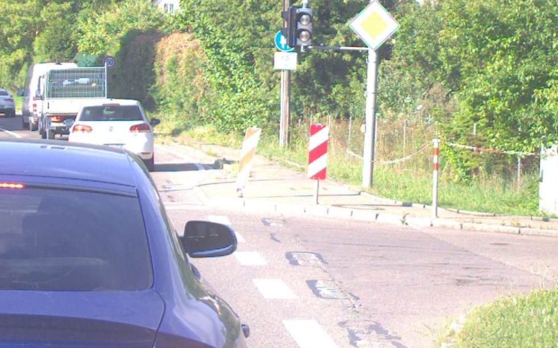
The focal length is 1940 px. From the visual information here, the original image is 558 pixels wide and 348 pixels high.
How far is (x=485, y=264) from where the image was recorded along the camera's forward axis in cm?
1989

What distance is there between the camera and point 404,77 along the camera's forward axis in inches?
1779

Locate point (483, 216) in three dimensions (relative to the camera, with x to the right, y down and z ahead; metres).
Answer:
(2.80, 0.58, 26.88)

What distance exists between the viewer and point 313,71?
52.5m

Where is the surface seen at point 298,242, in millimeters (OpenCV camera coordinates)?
(208, 738, 21053)

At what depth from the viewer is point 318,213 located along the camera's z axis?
26.4 m

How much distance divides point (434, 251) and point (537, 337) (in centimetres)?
918

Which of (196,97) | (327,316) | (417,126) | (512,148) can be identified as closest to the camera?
(327,316)

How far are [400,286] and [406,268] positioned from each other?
7.40 ft

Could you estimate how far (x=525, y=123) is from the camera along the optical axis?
1170 inches

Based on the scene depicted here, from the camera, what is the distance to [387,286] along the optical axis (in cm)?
1643

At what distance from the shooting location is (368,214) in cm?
2594

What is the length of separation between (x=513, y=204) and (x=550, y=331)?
16.6 meters

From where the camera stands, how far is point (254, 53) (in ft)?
184

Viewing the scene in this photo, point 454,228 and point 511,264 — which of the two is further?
point 454,228

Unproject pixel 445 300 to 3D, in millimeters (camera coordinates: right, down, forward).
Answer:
(1324, 998, 15606)

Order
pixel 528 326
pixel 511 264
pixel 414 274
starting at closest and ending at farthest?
pixel 528 326 < pixel 414 274 < pixel 511 264

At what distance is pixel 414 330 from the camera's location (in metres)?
13.3

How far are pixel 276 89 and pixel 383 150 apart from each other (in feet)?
39.9

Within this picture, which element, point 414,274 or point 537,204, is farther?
point 537,204

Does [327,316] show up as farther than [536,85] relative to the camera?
No

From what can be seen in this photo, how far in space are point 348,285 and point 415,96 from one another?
29.1 m

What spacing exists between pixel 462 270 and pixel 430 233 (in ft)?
17.0
